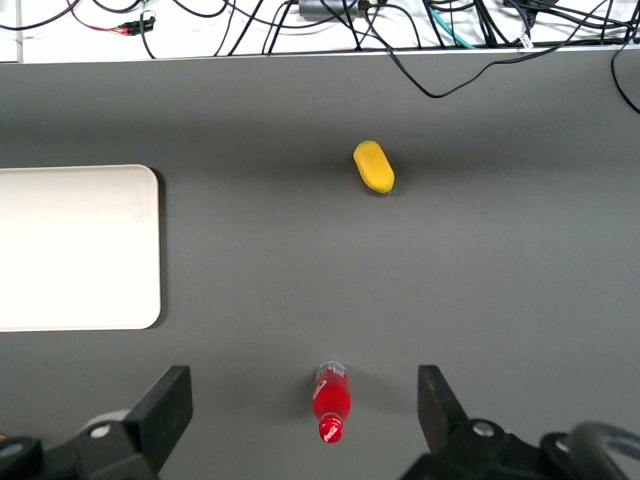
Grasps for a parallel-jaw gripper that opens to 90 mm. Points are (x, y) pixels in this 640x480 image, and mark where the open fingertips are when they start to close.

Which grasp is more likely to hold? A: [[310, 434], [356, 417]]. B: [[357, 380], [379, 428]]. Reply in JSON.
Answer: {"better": "A", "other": "misses"}

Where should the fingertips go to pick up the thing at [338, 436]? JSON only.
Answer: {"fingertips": [[311, 415], [351, 415]]}

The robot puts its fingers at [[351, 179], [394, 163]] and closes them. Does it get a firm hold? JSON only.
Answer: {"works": true}

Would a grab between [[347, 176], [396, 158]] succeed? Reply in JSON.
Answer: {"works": true}

